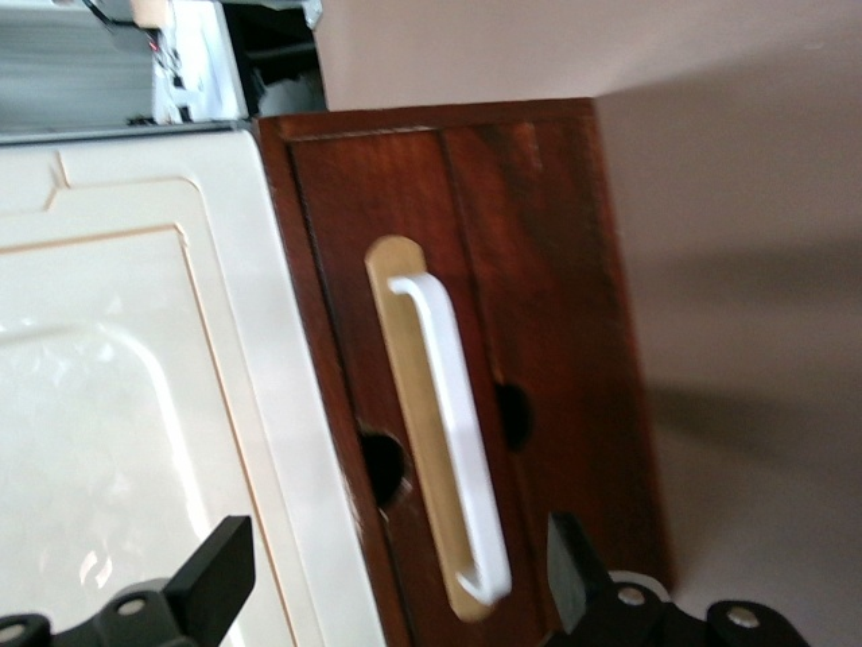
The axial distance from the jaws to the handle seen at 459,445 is 0.080 m.
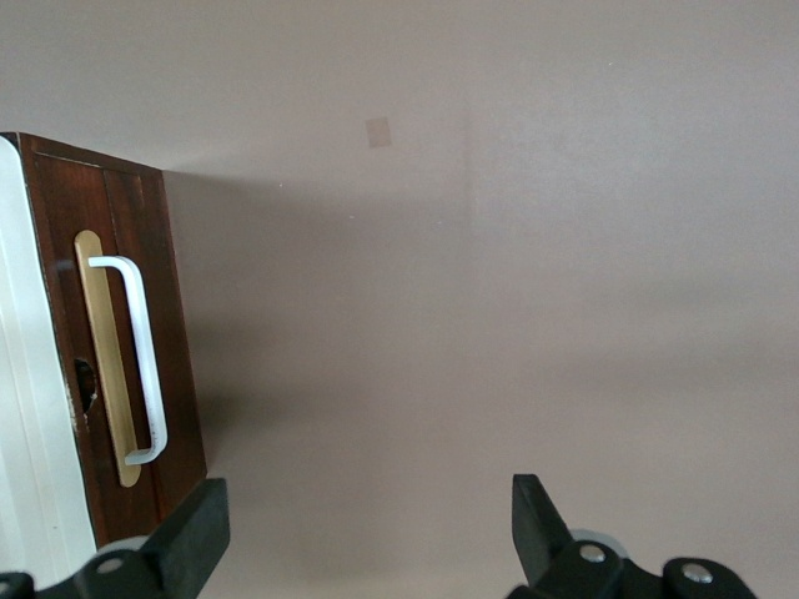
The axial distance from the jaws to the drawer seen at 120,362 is 0.223 m.
